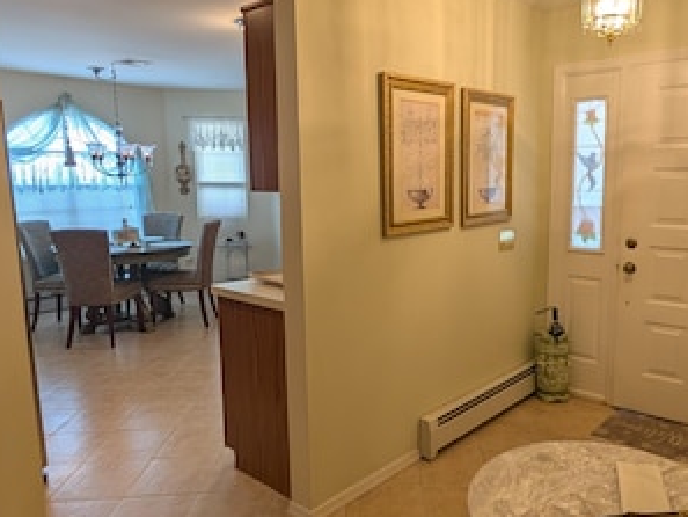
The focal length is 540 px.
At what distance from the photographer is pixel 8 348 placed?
4.61 feet

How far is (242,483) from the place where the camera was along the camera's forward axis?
9.14 ft

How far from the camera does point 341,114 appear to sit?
7.54ft

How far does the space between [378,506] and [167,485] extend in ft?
3.50

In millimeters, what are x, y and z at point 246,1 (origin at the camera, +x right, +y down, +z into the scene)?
(-563, -1599, 3450)

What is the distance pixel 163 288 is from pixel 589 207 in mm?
4113

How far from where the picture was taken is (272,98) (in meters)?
2.40

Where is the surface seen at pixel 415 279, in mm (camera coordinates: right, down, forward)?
(392, 104, 2733)

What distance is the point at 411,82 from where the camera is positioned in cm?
254

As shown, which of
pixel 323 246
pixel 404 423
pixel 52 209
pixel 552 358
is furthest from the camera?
pixel 52 209

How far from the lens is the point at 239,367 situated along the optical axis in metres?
2.76

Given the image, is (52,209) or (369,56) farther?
(52,209)

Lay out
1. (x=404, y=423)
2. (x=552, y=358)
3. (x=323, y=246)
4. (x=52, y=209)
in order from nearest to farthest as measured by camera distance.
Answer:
(x=323, y=246) → (x=404, y=423) → (x=552, y=358) → (x=52, y=209)

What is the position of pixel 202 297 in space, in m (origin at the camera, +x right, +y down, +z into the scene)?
(-1.38, 0.40, 5.87)

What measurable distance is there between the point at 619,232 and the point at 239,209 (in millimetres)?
5415

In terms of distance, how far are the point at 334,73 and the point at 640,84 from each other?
1.90 m

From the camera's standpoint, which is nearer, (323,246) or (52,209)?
(323,246)

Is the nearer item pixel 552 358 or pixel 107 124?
pixel 552 358

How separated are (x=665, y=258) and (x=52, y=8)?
417 centimetres

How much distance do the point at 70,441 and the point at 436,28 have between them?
3.06m

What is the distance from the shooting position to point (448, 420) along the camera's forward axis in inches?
113

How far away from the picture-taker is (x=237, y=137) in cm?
733

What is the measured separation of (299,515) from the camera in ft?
8.01
